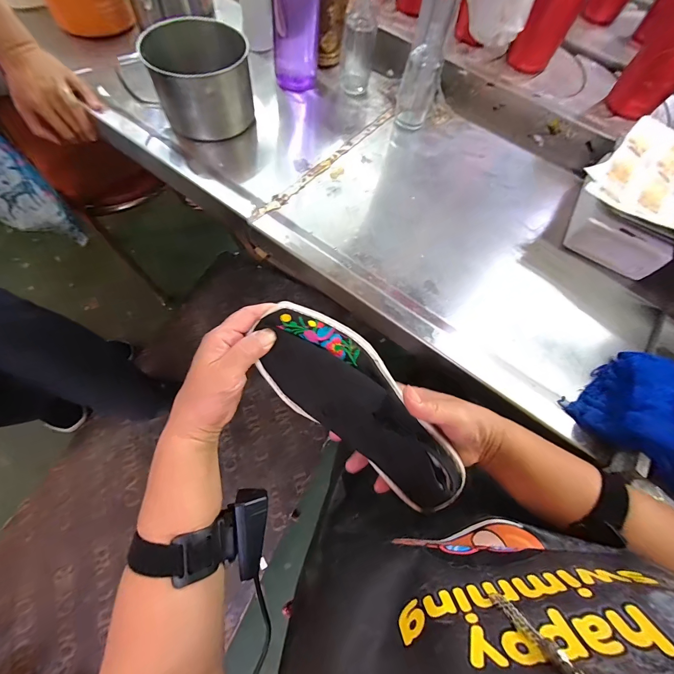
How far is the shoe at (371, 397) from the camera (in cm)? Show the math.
Edge pixels: (260, 318), (463, 485)
Real size across the line of sight ≈ 23.9 cm
Size in pixels = √((463 - 260)² + (485 - 318)²) = 263 px
Focal length ≈ 320 px
Depth = focal length × real size / size in pixels = 320 × 23.9 / 263 = 29.1 cm
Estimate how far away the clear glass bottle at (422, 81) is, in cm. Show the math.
Edge pixels: (431, 45), (404, 129)
Real size across the line of sight ≈ 14.1 cm
Size in pixels = √((431 - 404)² + (129 - 45)²) = 88 px
Depth = focal length × real size / size in pixels = 320 × 14.1 / 88 = 51.3 cm
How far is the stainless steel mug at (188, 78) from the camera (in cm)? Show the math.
Edge pixels: (195, 16), (195, 141)
Real size across the line of sight ≈ 18.0 cm
Size in pixels = 141 - 16 = 125 px
Depth = focal length × real size / size in pixels = 320 × 18.0 / 125 = 46.1 cm
